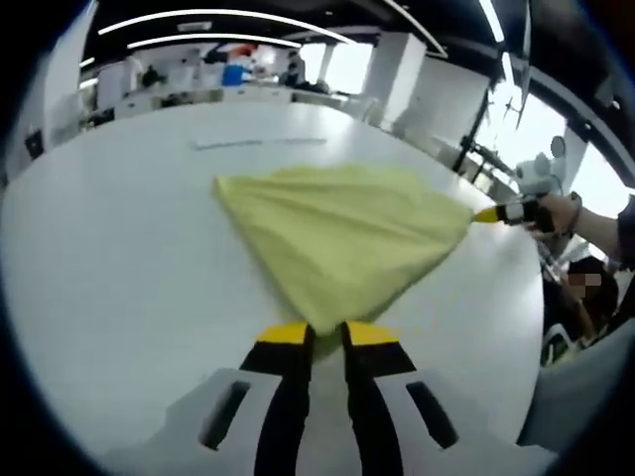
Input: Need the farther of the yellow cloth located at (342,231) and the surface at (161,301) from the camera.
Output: yellow cloth located at (342,231)
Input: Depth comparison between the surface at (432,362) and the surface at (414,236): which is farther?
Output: surface at (414,236)
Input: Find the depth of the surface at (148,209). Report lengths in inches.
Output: 6.3
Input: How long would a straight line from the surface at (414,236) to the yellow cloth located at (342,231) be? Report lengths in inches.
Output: 3.4
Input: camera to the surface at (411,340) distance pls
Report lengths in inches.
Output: 5.0
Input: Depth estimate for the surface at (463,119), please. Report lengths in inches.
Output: 125.5
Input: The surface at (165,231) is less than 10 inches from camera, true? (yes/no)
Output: yes
